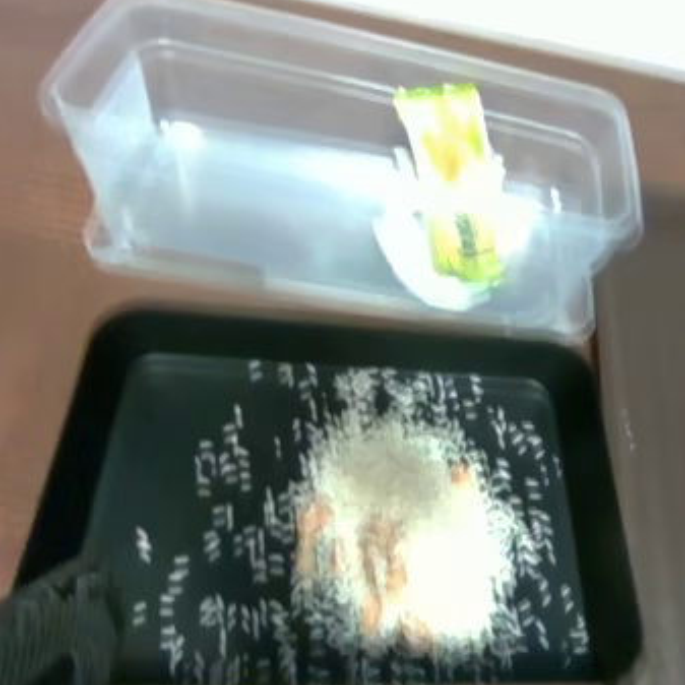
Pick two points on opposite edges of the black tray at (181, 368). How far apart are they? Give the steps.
Real size ≈ 27.6 cm
Opposite edges: (42, 496), (616, 505)
Size in pixels = √((616 - 42)² + (505 - 496)²) = 574 px
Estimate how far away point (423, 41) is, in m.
0.599
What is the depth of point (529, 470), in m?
0.377
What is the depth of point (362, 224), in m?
0.370
